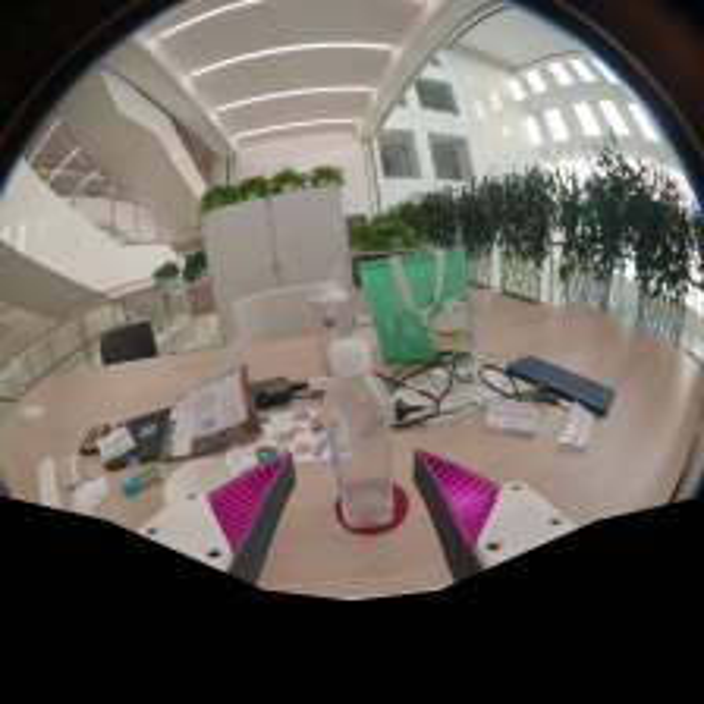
Tell me the distance from the camera to the red coaster seen at (x=400, y=507).
=> 29.2 centimetres.
Given 100 centimetres, is point (x=454, y=231) nearer the camera than that? True or false?
=> False.
Give me the direct distance from the dark flat case seen at (x=567, y=385) to point (x=551, y=234).
=> 250.2 centimetres.
Please report the distance between the lens and the brown box seen at (x=202, y=410).
=> 50.0 centimetres.
Which is at less depth: the dark flat case seen at (x=567, y=385) or the light wooden table seen at (x=331, y=561)?
=> The light wooden table.
What's the camera's distance to the green bag seen at (x=413, y=306)?
=> 61.9 centimetres.
